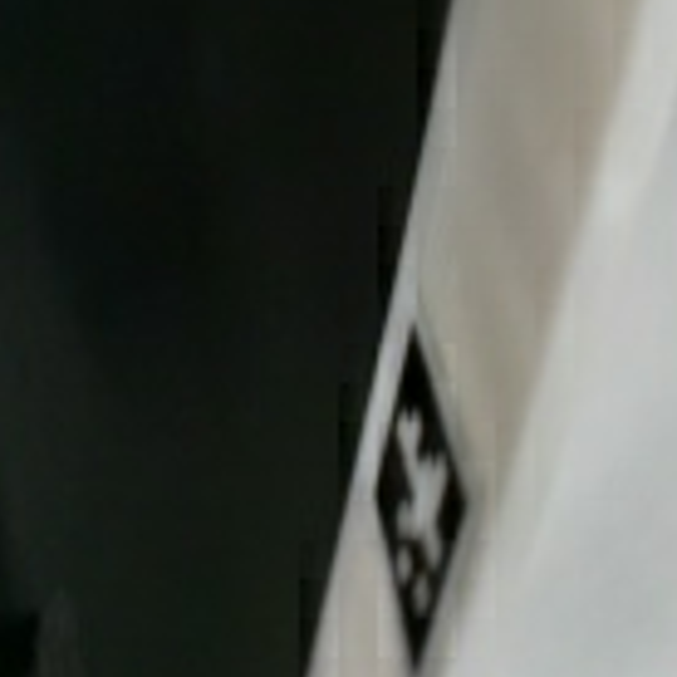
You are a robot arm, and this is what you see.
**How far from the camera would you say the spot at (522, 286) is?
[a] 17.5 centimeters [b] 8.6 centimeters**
b

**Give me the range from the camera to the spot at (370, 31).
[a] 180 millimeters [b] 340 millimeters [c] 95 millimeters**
c

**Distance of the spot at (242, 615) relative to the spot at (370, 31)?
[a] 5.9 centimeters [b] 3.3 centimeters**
a

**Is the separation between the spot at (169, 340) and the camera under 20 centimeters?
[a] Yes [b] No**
a

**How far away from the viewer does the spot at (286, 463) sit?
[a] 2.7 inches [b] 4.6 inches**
b

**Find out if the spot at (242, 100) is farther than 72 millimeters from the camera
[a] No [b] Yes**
b

